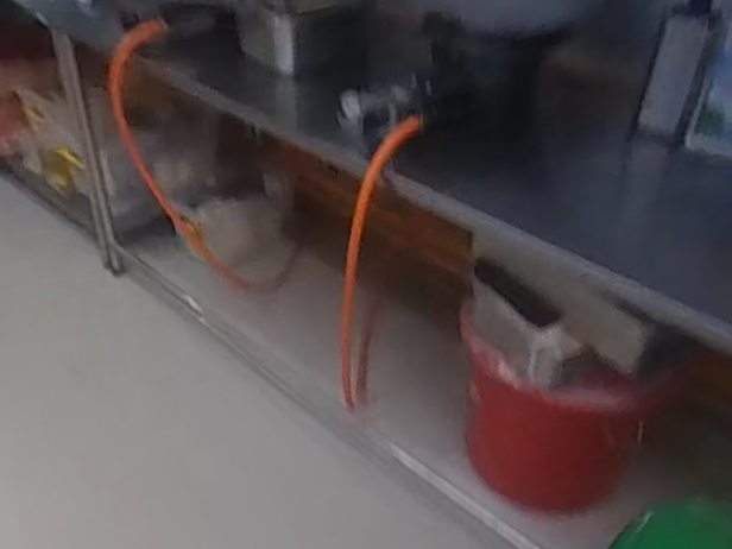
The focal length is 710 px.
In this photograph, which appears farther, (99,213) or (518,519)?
(99,213)

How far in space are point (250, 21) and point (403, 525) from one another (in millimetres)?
1326

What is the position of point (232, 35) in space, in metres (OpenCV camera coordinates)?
(-0.345, -0.619, 1.829)

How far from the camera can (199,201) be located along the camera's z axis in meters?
2.607

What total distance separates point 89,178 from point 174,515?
3.792ft

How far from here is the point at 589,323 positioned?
51.41 inches

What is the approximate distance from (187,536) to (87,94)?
4.450ft

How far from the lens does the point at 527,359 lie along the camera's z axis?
150.8 cm

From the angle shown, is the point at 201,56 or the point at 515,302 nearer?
the point at 515,302

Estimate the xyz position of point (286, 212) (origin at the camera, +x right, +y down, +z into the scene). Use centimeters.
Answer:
(-28.6, -22.6, 256.0)

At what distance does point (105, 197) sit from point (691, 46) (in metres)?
1.825

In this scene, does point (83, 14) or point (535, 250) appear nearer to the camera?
point (535, 250)

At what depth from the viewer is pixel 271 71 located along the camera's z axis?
1.756 metres

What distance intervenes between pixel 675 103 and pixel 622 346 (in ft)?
2.204

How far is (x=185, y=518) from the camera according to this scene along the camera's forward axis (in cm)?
190.9

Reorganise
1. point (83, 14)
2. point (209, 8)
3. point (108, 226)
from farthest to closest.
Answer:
point (108, 226) > point (83, 14) > point (209, 8)

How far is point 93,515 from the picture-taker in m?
1.940

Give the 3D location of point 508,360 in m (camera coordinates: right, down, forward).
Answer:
(0.314, 0.190, 1.565)

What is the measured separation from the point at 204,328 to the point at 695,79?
1670 mm

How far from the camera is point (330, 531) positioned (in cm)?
197.2

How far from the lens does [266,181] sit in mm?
2532

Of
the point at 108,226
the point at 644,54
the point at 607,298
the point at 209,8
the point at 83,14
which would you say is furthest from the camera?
the point at 108,226

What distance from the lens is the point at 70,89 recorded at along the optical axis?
2172 millimetres
